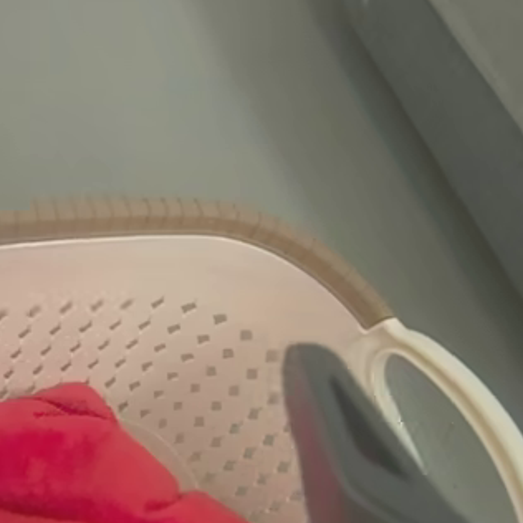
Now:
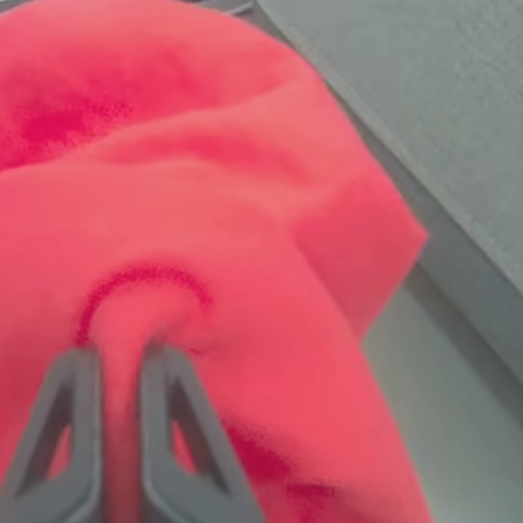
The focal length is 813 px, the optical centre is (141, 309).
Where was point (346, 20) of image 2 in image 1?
out of view
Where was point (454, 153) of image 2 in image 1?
out of view
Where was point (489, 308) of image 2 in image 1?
out of view
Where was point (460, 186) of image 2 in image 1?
out of view
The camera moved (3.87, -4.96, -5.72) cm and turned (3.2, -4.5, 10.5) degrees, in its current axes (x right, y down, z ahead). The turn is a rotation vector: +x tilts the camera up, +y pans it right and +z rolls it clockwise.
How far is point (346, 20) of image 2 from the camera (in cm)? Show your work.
Match in image 1: out of view, so can't triangulate
Estimated depth: about 49.1 cm
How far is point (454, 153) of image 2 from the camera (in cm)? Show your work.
Match in image 1: out of view, so can't triangulate
Estimated depth: about 45.2 cm
